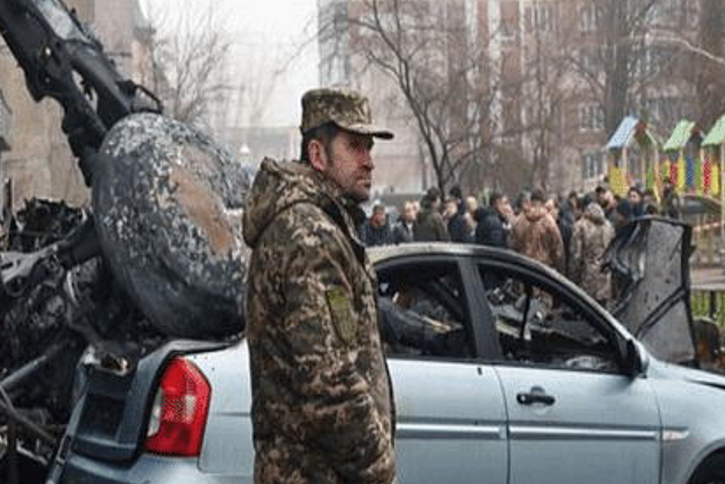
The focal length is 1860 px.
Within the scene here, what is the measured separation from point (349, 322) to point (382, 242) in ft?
68.1

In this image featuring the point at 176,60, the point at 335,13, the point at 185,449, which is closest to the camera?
the point at 185,449

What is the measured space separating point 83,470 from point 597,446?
96.6 inches

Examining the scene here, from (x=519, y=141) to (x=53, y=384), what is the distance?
52.6 metres

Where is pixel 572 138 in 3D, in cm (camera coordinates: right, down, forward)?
(850, -419, 7554)

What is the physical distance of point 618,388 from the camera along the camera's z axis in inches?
360

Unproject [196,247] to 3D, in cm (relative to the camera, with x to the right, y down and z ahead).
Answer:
(-91, 3, 1022)

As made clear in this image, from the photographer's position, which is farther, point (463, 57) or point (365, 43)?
point (463, 57)

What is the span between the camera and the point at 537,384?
8.84m

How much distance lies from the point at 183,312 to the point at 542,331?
1965 millimetres

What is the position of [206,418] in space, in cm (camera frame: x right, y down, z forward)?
(-67, 76, 796)

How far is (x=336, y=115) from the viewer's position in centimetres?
540

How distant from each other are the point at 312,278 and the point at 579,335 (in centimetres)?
503

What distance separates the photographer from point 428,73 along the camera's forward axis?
5017 cm

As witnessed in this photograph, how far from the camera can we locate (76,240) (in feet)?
37.2

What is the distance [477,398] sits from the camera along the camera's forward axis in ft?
28.0

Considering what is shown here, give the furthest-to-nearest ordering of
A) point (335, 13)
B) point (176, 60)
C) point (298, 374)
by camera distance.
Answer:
point (176, 60)
point (335, 13)
point (298, 374)

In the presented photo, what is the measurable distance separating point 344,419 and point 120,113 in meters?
7.23

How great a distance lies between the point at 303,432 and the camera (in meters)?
5.24

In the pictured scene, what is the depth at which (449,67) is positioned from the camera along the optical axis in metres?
55.3

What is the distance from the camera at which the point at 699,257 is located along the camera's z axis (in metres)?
42.0

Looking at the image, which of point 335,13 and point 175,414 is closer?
point 175,414

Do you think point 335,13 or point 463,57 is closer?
point 335,13
